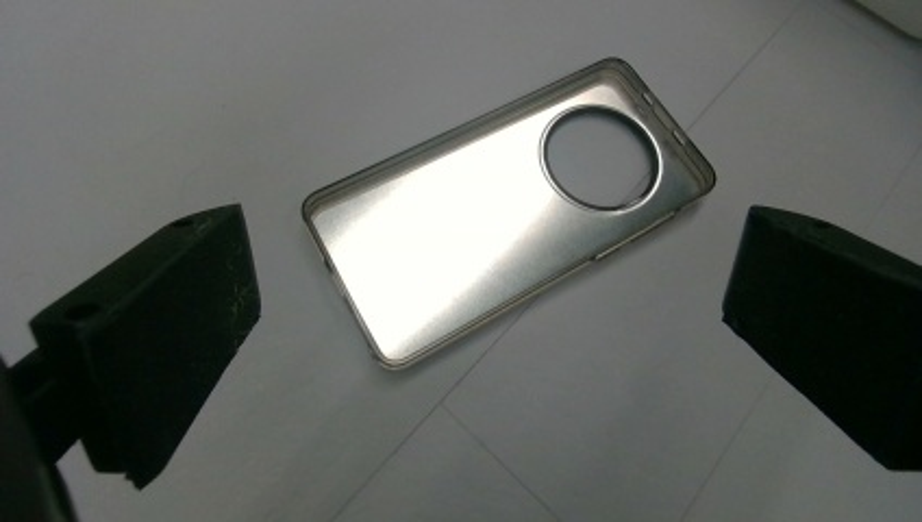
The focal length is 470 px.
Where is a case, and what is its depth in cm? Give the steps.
Pixel: (505, 212)
Edges: (470, 122), (554, 282)
Apparent span = sqrt((554 - 470)**2 + (282 - 122)**2) = 181 px
True span ~ 8.3 cm
Depth = focal length * true span / apparent span = 470 * 8.3 / 181 = 21.6 cm
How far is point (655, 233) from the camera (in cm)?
20.8
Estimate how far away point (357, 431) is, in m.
0.17
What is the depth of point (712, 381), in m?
0.19
